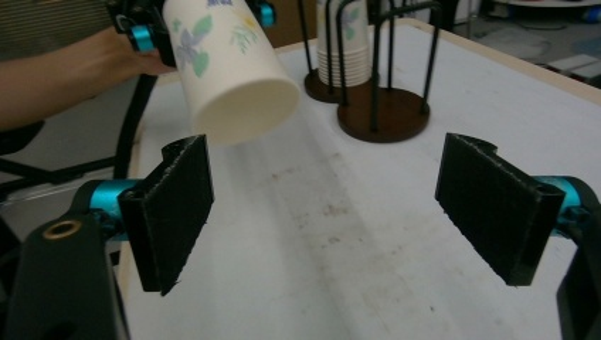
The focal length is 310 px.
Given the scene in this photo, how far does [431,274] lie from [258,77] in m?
0.176

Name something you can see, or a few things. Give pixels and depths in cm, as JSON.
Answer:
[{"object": "cup", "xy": [228, 64], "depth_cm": 15.7}]

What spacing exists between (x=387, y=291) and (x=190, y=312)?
13.8 cm

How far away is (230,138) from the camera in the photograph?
0.186 m

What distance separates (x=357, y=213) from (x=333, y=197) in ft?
0.093

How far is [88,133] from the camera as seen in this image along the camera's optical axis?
6.334 ft

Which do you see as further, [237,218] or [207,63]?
[237,218]

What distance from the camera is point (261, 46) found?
17.0 cm

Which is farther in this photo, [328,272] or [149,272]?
[328,272]

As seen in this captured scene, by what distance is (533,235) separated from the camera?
0.230 feet

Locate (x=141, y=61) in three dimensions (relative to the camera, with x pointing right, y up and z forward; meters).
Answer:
(-0.160, 0.109, 0.308)

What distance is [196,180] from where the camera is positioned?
9.3 cm

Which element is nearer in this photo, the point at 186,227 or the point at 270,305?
the point at 186,227

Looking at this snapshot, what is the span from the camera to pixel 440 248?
0.230 metres

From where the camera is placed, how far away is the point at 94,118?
6.821 ft

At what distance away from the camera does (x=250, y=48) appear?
16.4cm

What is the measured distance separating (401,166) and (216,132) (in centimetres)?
19.4

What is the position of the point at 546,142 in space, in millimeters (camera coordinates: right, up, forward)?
(243, 27, 301)
